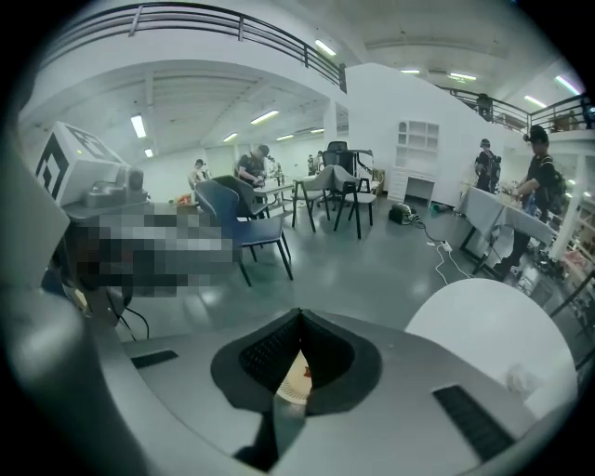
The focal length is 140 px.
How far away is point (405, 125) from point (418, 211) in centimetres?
219.2

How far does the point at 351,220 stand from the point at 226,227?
1.778 metres

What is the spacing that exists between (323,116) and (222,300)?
4248 mm

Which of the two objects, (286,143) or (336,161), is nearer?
(336,161)

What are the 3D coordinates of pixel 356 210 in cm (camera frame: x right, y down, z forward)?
(64.2, -32.9, 151.2)

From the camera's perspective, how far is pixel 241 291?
1.094 meters

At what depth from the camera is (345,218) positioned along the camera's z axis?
7.335 ft

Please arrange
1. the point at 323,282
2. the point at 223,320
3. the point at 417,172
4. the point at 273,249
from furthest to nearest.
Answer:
the point at 417,172, the point at 273,249, the point at 323,282, the point at 223,320

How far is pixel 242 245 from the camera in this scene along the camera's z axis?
891 millimetres

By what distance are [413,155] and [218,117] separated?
215.62 inches

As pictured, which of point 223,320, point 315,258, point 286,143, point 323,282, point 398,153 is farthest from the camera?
point 286,143

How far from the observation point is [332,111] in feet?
9.024

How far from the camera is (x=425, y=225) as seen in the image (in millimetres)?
1858

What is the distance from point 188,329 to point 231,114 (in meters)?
5.090

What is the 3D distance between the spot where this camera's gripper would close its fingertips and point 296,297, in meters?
0.995

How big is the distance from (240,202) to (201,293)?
905mm

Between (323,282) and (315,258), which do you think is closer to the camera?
(323,282)

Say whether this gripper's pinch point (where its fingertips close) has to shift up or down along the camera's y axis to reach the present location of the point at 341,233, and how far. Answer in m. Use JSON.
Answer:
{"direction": "up", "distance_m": 0.129}

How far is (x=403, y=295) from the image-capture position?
0.910m

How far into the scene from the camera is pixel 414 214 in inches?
74.01

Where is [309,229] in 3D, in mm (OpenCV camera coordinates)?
(133, -147, 1969)

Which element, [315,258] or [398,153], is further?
[398,153]

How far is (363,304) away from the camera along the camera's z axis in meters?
0.908

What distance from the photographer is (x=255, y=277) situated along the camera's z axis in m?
1.234

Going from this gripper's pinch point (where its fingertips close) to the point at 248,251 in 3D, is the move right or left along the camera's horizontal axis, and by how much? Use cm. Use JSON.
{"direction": "left", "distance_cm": 59.3}

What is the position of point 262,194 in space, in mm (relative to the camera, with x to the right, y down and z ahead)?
(-618, -751, 2256)

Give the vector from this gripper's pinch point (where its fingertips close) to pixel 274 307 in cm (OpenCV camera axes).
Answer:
(-17.3, 43.6, 84.9)
